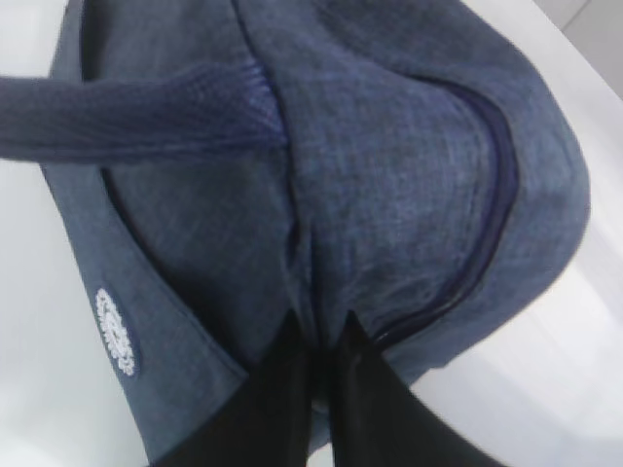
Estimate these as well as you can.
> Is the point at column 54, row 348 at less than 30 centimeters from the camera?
yes
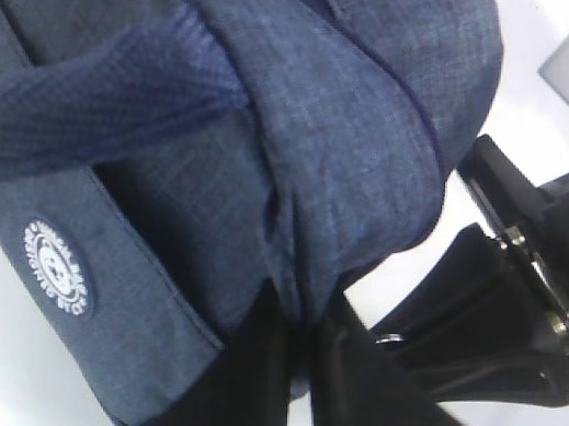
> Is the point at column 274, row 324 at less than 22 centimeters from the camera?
yes
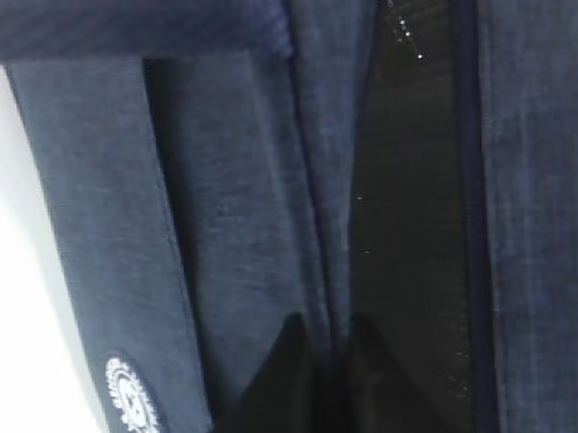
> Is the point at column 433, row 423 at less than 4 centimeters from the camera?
no
